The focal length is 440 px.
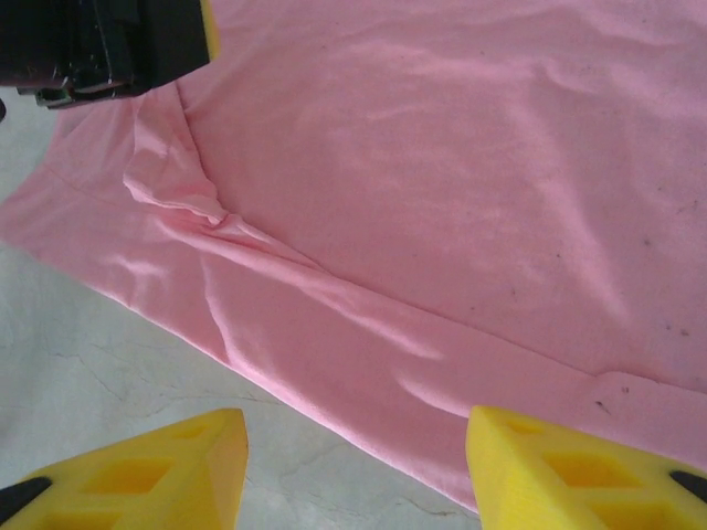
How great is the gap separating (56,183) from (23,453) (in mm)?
224

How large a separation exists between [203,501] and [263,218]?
231 millimetres

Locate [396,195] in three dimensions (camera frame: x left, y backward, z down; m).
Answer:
(-0.028, -0.254, -0.041)

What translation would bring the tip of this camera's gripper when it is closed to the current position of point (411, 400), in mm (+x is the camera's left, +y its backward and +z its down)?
(-32, -139, 37)

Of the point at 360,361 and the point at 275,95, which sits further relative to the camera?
the point at 275,95

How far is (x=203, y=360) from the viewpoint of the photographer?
0.948 ft

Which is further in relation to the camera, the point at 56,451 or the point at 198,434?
the point at 56,451

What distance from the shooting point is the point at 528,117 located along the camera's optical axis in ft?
0.761

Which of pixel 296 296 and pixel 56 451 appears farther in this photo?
pixel 56 451

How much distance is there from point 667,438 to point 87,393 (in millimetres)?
364

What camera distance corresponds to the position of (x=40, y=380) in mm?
347

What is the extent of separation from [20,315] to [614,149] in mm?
454

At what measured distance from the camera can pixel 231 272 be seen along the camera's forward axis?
28.9 cm

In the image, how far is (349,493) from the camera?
9.36 inches

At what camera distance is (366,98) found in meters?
0.272

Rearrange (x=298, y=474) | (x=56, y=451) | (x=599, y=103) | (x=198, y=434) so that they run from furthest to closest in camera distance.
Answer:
1. (x=56, y=451)
2. (x=298, y=474)
3. (x=599, y=103)
4. (x=198, y=434)

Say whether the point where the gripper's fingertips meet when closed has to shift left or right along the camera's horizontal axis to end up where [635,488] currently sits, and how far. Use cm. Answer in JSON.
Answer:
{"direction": "right", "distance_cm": 3.8}

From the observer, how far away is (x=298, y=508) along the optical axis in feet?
0.811

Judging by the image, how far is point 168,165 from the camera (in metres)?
0.311

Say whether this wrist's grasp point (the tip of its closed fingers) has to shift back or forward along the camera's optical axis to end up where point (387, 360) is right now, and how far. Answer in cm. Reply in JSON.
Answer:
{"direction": "forward", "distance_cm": 14.8}

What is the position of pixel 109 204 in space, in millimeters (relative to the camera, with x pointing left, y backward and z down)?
(192, -347, -50)

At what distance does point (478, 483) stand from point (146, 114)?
13.45 inches

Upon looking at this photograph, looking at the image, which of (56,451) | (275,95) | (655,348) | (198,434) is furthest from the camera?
(56,451)

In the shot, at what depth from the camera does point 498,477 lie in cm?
7.4

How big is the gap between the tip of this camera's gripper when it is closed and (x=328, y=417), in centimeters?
16.4

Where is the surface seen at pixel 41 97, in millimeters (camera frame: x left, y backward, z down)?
(144, -201, -79)

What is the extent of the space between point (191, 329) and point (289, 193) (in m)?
0.114
